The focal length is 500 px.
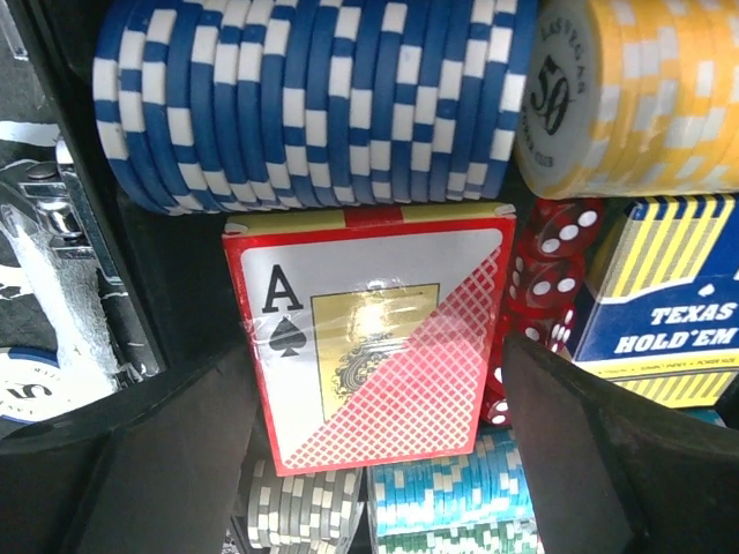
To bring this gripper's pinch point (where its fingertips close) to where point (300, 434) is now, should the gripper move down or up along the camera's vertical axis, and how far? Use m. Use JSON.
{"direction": "down", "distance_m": 0.027}

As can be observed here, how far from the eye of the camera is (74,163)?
0.09m

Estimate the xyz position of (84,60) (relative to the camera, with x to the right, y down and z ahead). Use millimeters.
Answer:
(-41, -32, 74)

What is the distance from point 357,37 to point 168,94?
2.9cm

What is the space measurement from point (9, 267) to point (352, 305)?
101mm

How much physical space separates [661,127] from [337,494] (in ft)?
0.47

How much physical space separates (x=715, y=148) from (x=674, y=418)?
4.8 centimetres

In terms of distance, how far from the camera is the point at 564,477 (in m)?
0.10

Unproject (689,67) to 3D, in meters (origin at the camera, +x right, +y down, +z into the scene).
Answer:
(0.052, -0.034, 0.079)

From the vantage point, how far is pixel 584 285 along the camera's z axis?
0.455ft

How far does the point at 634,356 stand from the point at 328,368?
9.8 cm

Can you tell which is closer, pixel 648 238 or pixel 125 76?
pixel 125 76

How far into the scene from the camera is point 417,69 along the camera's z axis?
7.6cm

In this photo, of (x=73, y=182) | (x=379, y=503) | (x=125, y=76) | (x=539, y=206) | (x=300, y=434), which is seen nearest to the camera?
(x=125, y=76)

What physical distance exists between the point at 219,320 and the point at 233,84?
66 mm

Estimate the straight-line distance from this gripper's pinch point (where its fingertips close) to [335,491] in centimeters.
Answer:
5.8

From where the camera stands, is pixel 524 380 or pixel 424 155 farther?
pixel 524 380

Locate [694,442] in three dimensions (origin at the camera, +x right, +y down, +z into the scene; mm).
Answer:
(45, 23, 67)

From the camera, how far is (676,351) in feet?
0.51

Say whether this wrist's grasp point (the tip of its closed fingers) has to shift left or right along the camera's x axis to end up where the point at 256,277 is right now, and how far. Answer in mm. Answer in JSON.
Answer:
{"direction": "left", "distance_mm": 29}

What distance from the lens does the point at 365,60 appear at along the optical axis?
75 millimetres

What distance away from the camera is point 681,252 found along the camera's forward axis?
0.13 meters

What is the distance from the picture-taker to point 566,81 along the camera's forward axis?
8.6 centimetres

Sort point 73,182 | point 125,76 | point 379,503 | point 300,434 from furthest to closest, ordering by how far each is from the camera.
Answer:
1. point 379,503
2. point 300,434
3. point 73,182
4. point 125,76

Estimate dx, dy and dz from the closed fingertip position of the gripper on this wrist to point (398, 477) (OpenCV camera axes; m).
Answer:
(0.007, 0.050, 0.021)

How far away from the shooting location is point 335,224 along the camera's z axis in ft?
0.36

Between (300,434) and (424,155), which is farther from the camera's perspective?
(300,434)
